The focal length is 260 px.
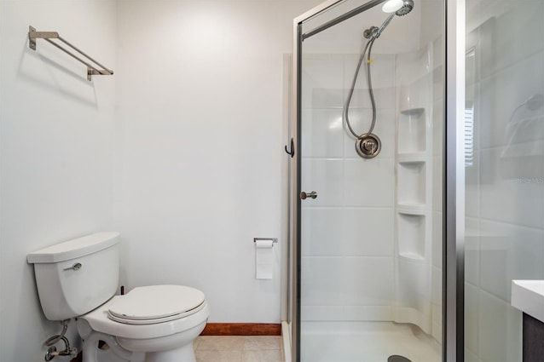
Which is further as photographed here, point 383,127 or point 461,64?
point 383,127

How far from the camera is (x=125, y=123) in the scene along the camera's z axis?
1742 mm

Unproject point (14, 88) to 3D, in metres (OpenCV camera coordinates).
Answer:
(-1.05, -0.38, 1.06)

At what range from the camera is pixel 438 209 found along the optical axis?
3.15 feet

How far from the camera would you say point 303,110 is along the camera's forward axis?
142cm

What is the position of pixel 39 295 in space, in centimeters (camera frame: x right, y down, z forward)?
(-103, 51, 116)

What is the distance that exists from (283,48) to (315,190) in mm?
985

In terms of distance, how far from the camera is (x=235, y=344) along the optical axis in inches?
64.9

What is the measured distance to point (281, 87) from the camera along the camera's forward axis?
174 centimetres

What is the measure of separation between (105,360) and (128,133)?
1.32 metres

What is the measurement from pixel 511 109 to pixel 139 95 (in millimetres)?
1932

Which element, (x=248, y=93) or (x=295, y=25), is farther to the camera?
(x=248, y=93)

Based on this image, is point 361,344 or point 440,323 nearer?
point 440,323

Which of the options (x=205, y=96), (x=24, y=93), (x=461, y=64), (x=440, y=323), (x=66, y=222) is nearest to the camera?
(x=461, y=64)

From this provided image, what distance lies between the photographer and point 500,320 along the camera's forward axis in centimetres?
91

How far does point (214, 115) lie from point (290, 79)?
22.2 inches

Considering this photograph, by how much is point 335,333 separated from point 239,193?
1017 millimetres

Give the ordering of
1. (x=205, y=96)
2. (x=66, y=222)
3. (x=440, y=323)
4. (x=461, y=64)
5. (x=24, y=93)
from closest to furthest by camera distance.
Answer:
(x=461, y=64), (x=440, y=323), (x=24, y=93), (x=66, y=222), (x=205, y=96)

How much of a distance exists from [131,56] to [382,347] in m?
2.32

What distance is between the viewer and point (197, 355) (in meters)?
1.55

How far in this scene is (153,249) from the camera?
1748mm

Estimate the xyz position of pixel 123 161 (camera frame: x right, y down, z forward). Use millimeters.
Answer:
(-995, -132, 1744)

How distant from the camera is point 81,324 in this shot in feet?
4.30
